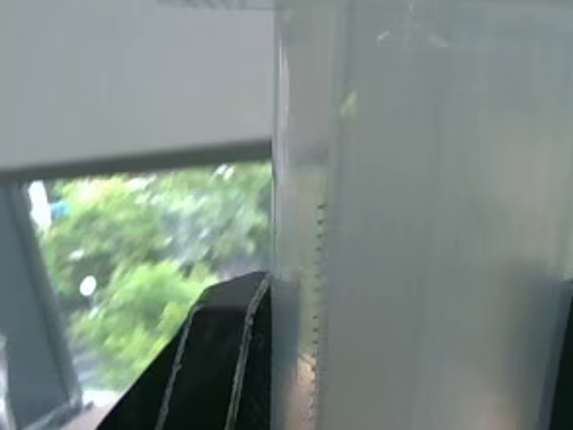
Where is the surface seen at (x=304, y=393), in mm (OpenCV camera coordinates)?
(2, 20, 86)

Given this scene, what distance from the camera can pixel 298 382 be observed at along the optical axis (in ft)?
0.284

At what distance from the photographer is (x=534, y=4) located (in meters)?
0.072

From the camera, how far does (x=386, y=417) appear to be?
0.082 m

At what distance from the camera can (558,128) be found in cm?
7.6

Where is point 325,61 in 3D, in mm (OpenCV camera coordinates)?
(4, -15, 78)

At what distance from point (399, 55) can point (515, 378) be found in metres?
0.036

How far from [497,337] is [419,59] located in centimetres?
2.9

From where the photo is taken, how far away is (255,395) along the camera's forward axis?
0.079 meters

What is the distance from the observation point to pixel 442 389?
0.080 metres

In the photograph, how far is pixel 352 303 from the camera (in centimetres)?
8.0

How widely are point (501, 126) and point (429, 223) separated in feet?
0.038

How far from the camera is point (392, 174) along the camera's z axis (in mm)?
77

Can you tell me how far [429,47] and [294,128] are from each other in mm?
17

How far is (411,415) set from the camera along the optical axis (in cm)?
8.2

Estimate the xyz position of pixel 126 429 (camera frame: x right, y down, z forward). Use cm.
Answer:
(-1.4, 1.9, 6.7)

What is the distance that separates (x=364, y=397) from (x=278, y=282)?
1.6 centimetres
